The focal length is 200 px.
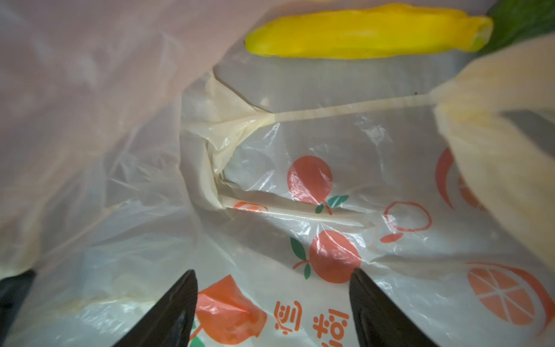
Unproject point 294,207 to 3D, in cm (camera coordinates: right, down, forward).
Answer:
(1.6, 3.0, 19.9)

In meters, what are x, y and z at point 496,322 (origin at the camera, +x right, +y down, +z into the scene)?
(0.168, 0.106, 0.165)

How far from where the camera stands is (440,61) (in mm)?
162

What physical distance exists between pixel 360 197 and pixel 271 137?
97 mm

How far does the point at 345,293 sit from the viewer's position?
7.41 inches

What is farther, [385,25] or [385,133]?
[385,133]

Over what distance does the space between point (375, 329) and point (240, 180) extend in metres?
0.161

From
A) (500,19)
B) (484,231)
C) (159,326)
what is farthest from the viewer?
(484,231)

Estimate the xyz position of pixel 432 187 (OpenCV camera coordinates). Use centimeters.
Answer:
(12.6, 1.0, 17.0)

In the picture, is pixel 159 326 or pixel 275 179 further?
pixel 275 179

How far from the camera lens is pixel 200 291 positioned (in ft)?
0.681

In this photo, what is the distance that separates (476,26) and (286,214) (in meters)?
0.191

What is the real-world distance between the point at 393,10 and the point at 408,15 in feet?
0.035

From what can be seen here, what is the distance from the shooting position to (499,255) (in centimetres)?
16.3

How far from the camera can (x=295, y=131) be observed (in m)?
0.194

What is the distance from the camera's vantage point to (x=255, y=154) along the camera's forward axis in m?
0.205

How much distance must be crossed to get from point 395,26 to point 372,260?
175 mm

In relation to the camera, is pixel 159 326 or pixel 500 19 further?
pixel 500 19

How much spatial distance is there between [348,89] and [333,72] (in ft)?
0.065

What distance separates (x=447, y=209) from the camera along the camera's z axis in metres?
0.169

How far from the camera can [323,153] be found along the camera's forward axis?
189 mm

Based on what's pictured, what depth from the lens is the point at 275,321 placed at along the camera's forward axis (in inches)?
7.73

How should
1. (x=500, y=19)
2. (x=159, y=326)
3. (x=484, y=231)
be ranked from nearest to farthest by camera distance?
(x=159, y=326) < (x=500, y=19) < (x=484, y=231)
